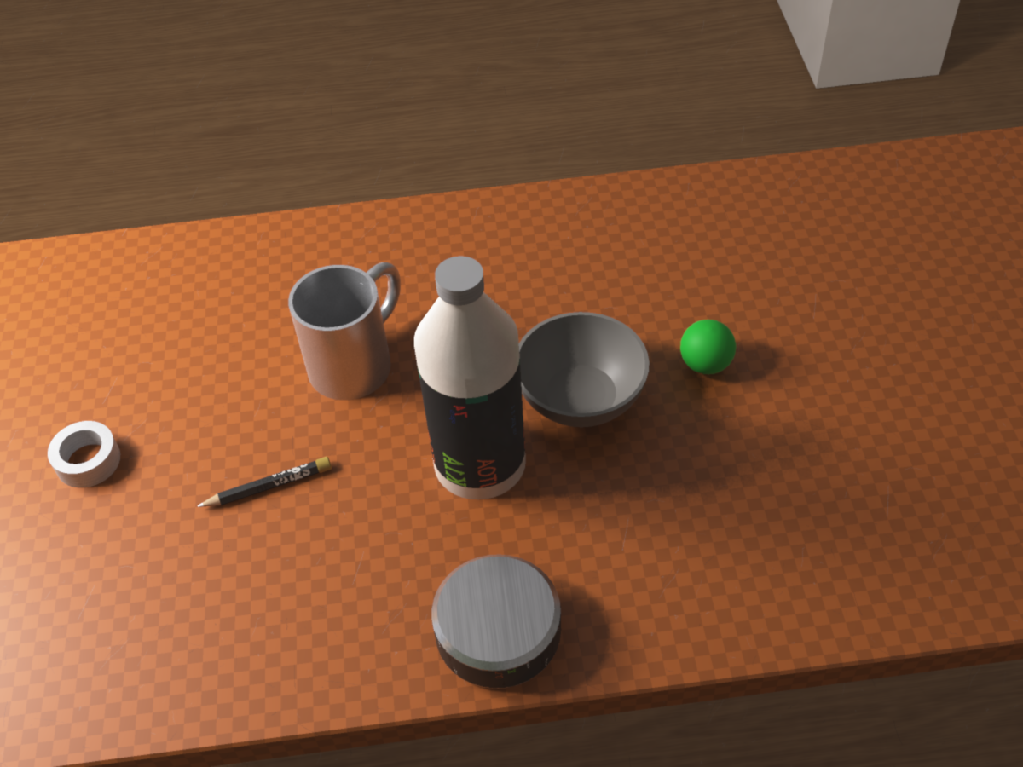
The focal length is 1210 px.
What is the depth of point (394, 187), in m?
2.091
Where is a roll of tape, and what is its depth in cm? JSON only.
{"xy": [91, 467], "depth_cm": 90.0}
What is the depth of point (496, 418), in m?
0.821
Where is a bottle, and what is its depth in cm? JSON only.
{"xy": [471, 385], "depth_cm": 78.6}
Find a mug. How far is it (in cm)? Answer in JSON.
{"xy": [351, 346], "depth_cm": 90.7}
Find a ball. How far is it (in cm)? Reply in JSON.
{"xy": [708, 347], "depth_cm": 92.3}
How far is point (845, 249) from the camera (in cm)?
103.3
